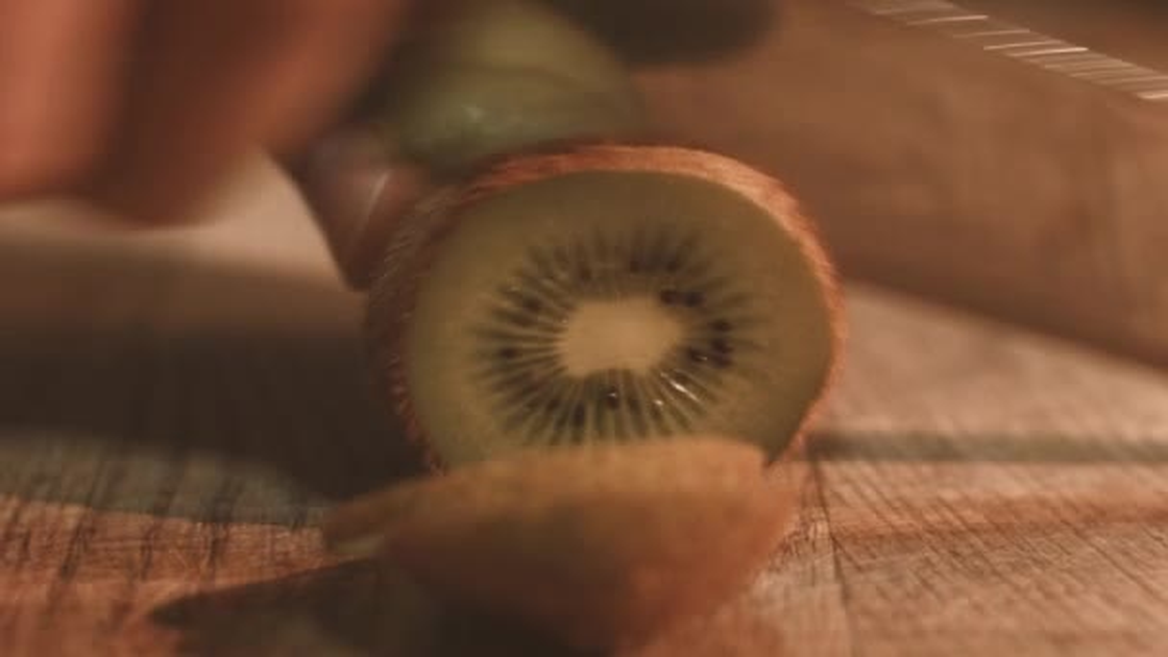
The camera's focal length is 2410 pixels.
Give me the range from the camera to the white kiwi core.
Estimated at 27.1 centimeters.
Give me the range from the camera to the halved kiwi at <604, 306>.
Estimated at 27.2 centimeters.
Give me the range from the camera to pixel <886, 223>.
Estimated at 33.9 centimeters.
